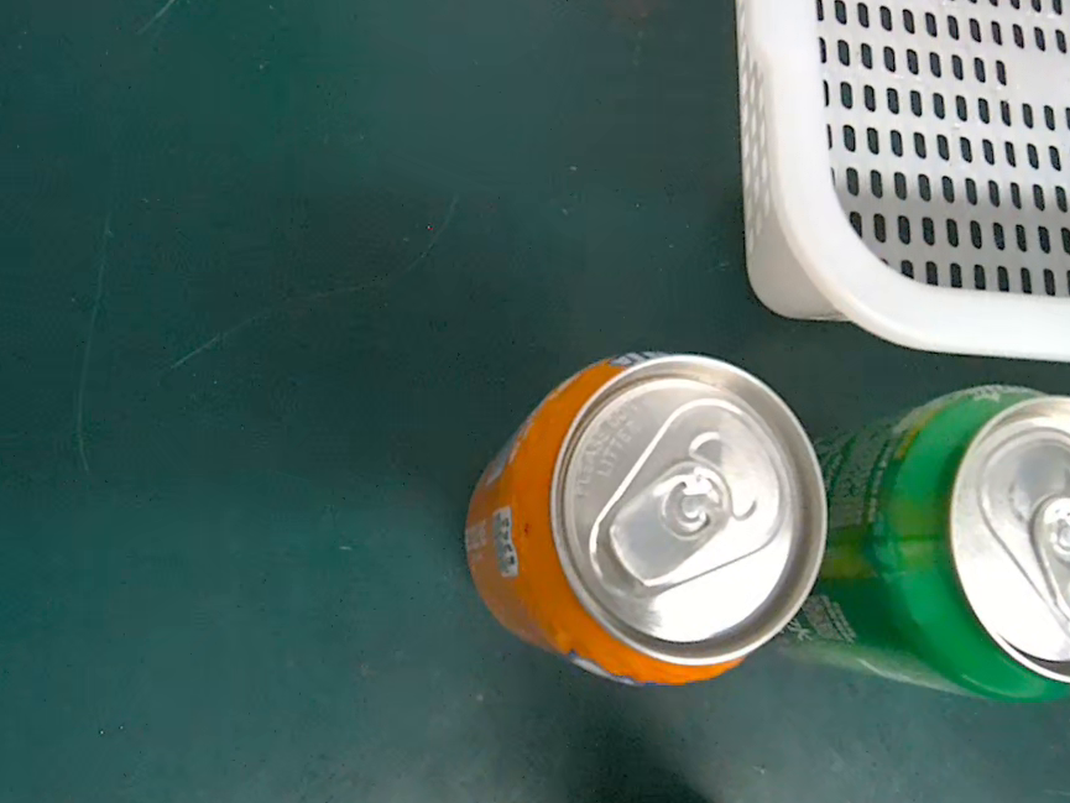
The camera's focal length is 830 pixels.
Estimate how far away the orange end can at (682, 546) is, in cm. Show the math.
Real span ~ 6.0 cm
Opposite edges: (530, 416), (779, 629)
Apparent span = sqrt((779 - 530)**2 + (629 - 416)**2) = 328 px
Depth = focal length * real span / apparent span = 830 * 6.0 / 328 = 15.2 cm
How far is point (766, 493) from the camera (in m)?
0.159
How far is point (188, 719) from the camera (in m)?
0.240
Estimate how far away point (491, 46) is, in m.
0.287
